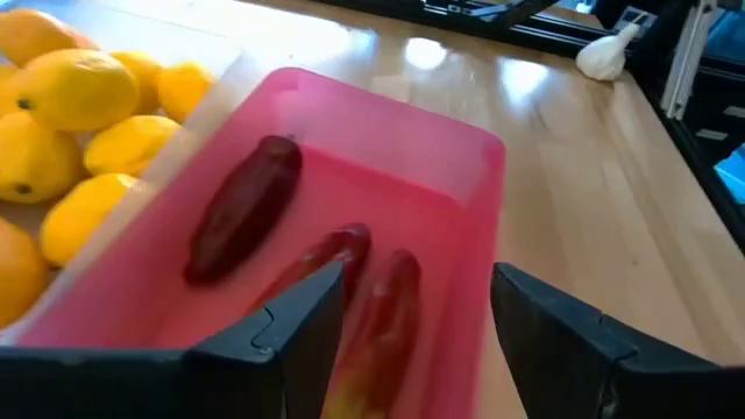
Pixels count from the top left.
Q: What horizontal-and-vertical displacement aligns the gripper with the lemon @ 78,93?
Options: right: 0.193 meters; down: 0.046 meters | right: 0.193 meters; up: 0.046 meters | left: 0.193 meters; up: 0.046 meters | left: 0.193 meters; down: 0.046 meters
A: left: 0.193 meters; up: 0.046 meters
Q: How far in front of the tool tip does the lemon @ 78,93 sit along the tool axis, ignoring sideways offset?
Options: 0.143 meters | 0.021 meters | 0.040 meters | 0.076 meters
A: 0.143 meters
